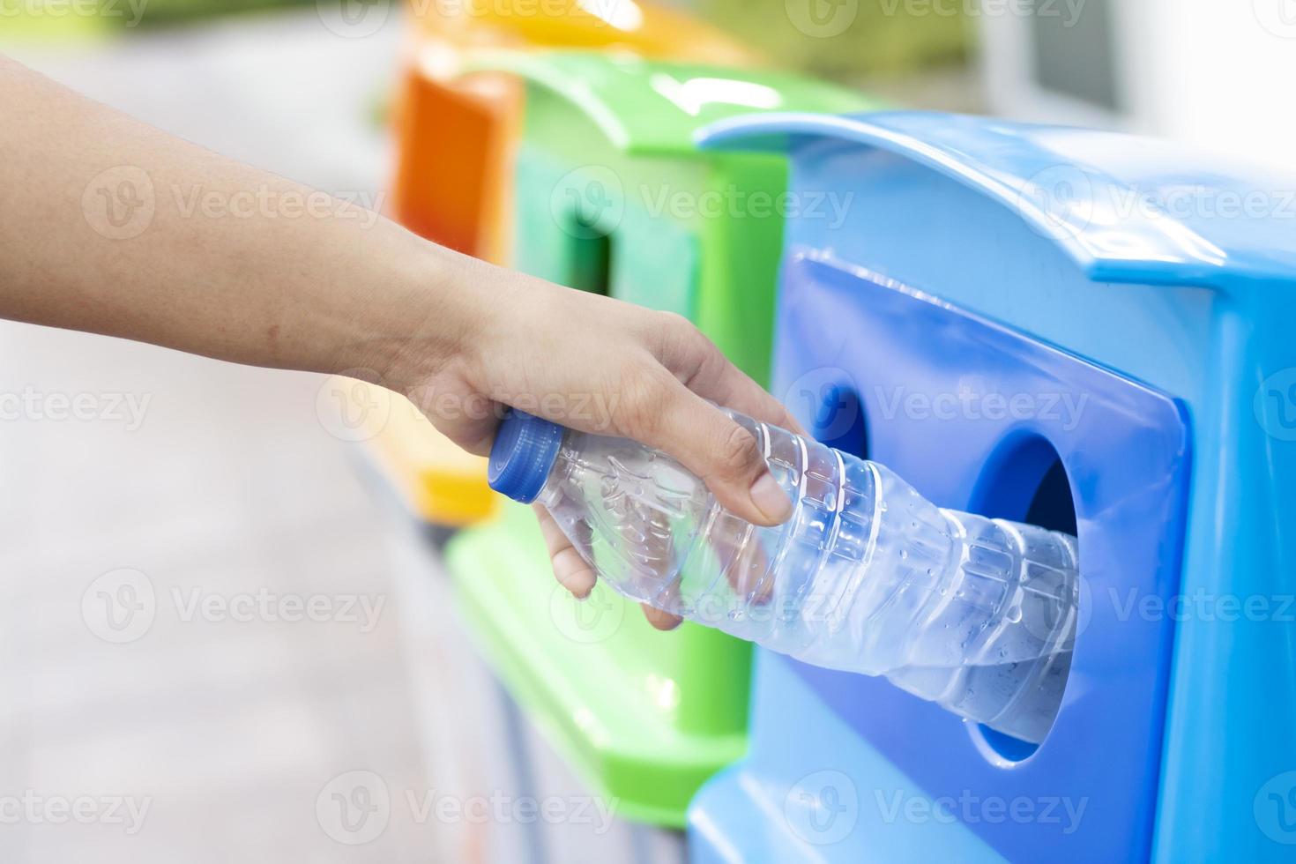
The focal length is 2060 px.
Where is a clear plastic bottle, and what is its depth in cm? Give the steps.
Position in the image: (822, 568)
Edges: (490, 458), (1066, 645)
Size in pixels = √((1066 - 490)² + (645 - 458)²) = 606 px
Physical size ≈ 21.0 cm
Depth = focal length × physical size / size in pixels = 2060 × 21.0 / 606 = 71.4 cm
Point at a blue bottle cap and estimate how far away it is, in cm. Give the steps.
Position in the image: (523, 455)
Edges: (510, 496), (534, 417)
Size in pixels = √((534 - 510)² + (496 - 417)²) = 83 px
Physical size ≈ 2.7 cm
Depth = focal length × physical size / size in pixels = 2060 × 2.7 / 83 = 67.0 cm
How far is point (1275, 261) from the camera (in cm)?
56.4
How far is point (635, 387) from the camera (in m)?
0.645
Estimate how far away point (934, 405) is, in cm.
67.1
